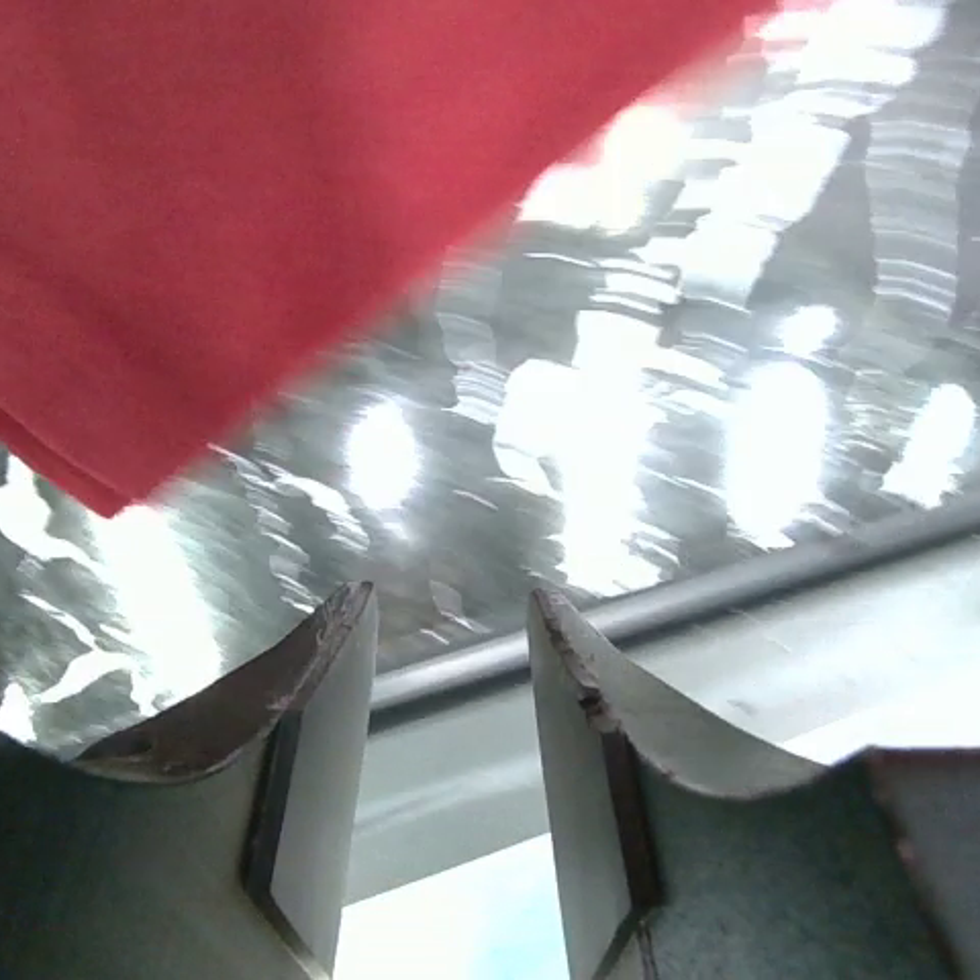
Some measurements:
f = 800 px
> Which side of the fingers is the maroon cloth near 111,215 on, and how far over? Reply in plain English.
Seen from the wrist camera, the maroon cloth near 111,215 is offset from the fingertips by 0.053 metres to the left.
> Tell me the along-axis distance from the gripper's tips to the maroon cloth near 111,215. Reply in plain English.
The approach-axis offset between the TCP and the maroon cloth near 111,215 is 0.031 metres.
